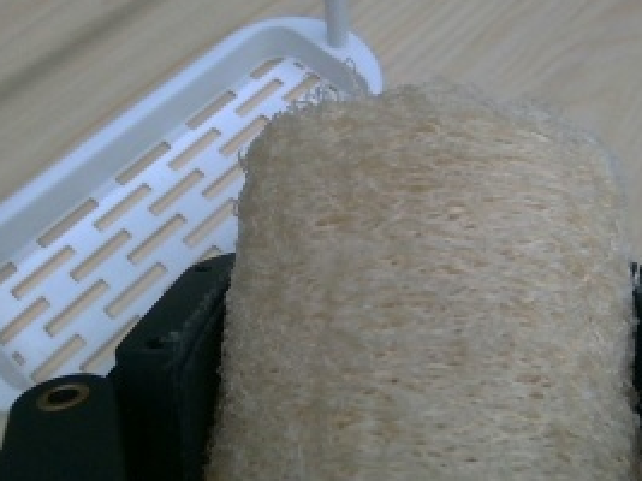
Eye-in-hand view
**Question:** Looking at this photo, what's the depth of the loofah sponge located at (x=424, y=328)?
**Answer:** The loofah sponge located at (x=424, y=328) sits about 6.2 cm away.

**Question:** please estimate depth for the white rack located at (x=39, y=268)
**Answer:** 17.6 cm.

**Question:** Depth reading at the spot at (x=92, y=167)?
**Answer:** About 18.1 cm from the camera.

**Question:** From where the camera sits, does the spot at (x=530, y=143) lie nearer than the spot at (x=75, y=10)? Write 1 for yes and 0 for no.
**Answer:** 1

**Question:** Which lies at a shorter distance from the camera: the spot at (x=604, y=241) or the spot at (x=224, y=46)?
**Answer:** the spot at (x=604, y=241)

**Question:** What is the distance between the white rack located at (x=39, y=268) and the loofah sponge located at (x=424, y=328), measured point to point?
**Answer:** Approximately 15.3 cm.

